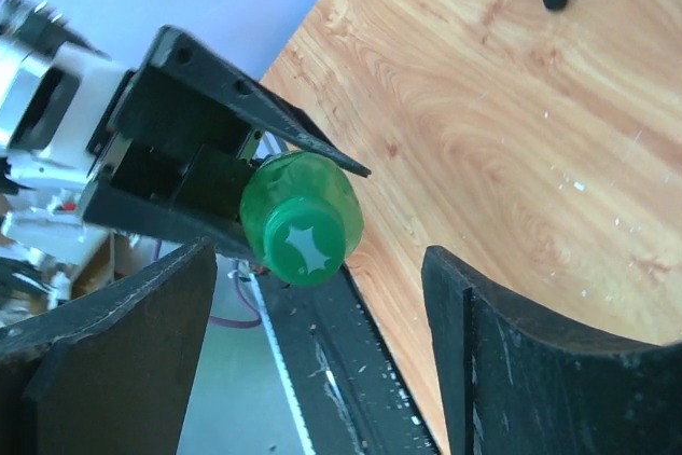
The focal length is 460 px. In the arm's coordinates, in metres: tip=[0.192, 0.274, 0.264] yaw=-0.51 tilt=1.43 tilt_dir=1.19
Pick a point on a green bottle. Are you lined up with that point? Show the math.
Green bottle: at (301, 215)
Where the gripper would land if lowered straight down: (578, 349)
Gap right in the image ≈ -0.010 m
Gap up in the image ≈ 0.016 m
Image right, in the arm's axes = (cos(yaw), sin(yaw)) = (cos(-0.51), sin(-0.51)) = (0.873, -0.488)
Image up, in the arm's axes = (-sin(yaw), cos(yaw)) = (0.488, 0.873)
Move = gap right * image right + gap up * image up = -0.010 * (0.873, -0.488) + 0.016 * (0.488, 0.873) = (-0.001, 0.019) m
Target = tip + move = (0.192, 0.274) + (-0.001, 0.019) = (0.191, 0.293) m
Distance to move = sqrt((-0.001)^2 + 0.019^2) = 0.019 m
Lined up (within 0.02 m)? 0.019 < 0.02, so yes
